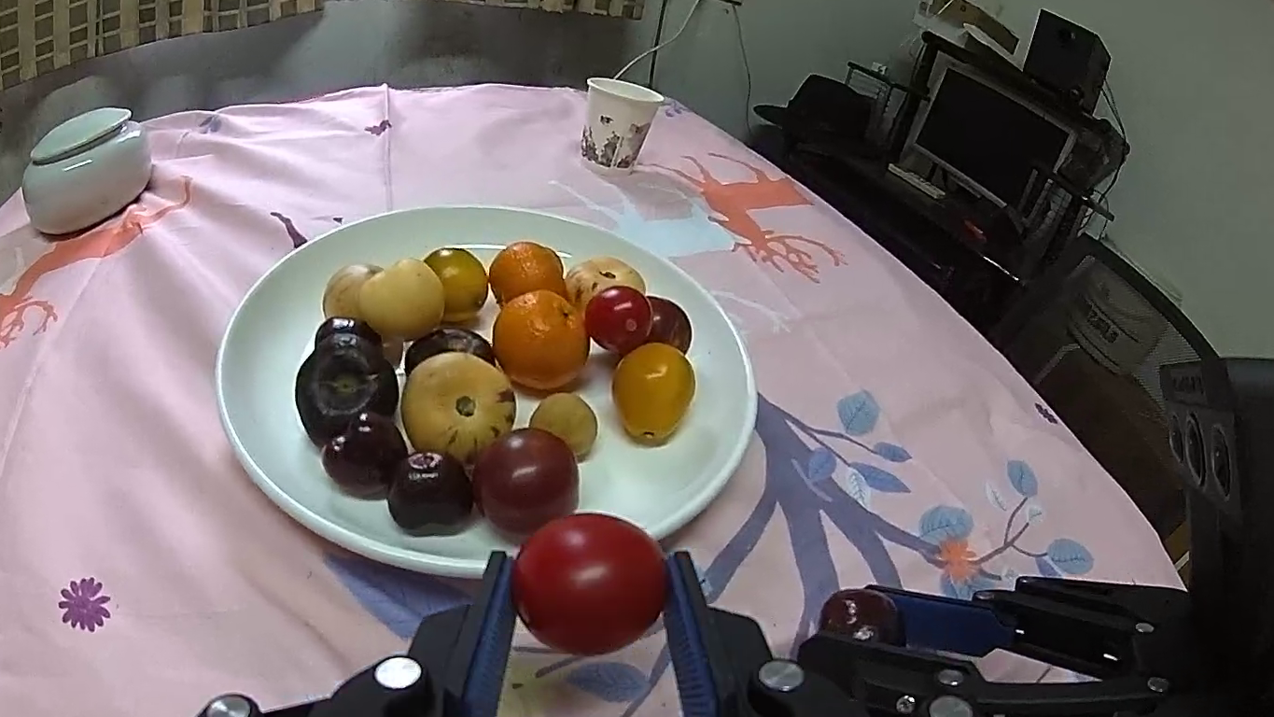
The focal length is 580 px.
Does the width of the red tomato at (589, 575) exceed 50mm?
no
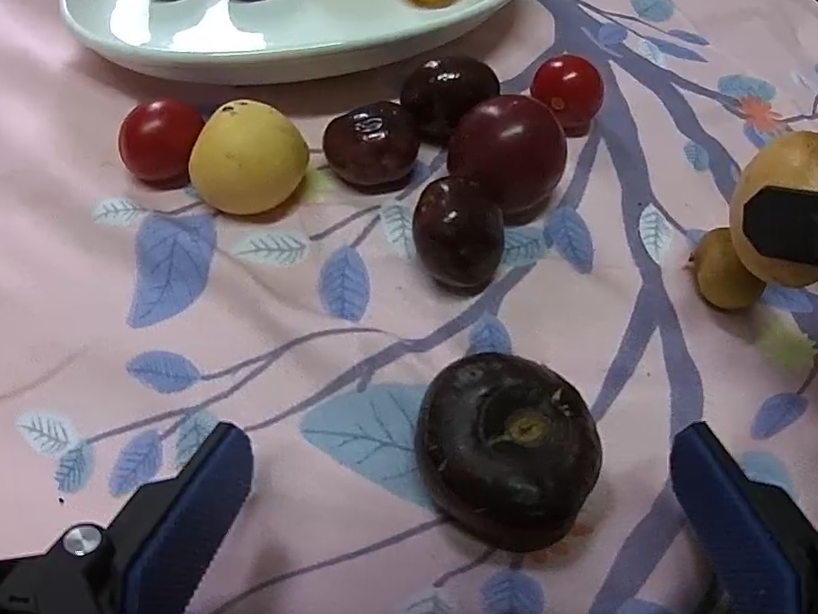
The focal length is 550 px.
Does the width of the dark purple round fruit at (371, 146) exceed 50mm?
no
